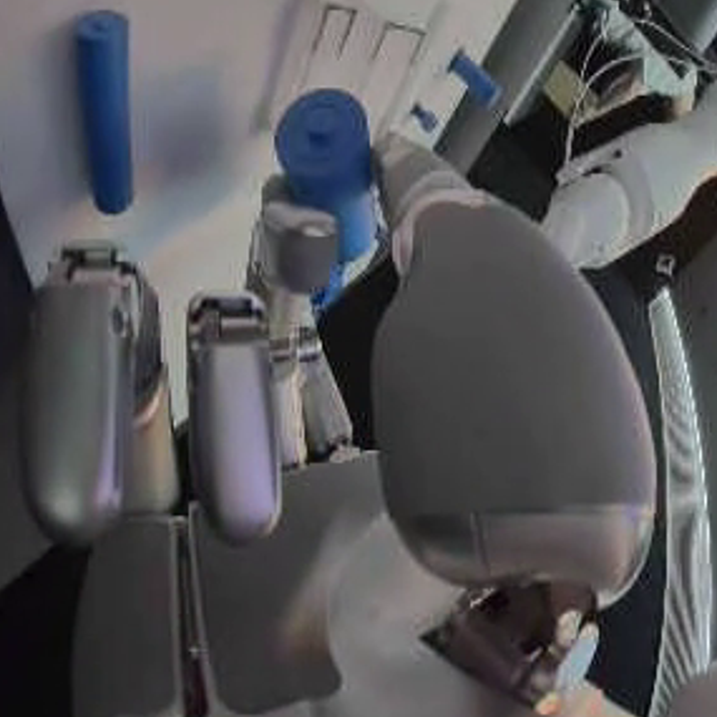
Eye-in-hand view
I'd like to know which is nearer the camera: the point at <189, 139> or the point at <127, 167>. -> the point at <127, 167>
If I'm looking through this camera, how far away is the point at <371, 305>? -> 61.0 centimeters
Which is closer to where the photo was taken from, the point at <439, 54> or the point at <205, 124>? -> the point at <205, 124>
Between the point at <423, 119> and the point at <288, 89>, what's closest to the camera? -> the point at <288, 89>
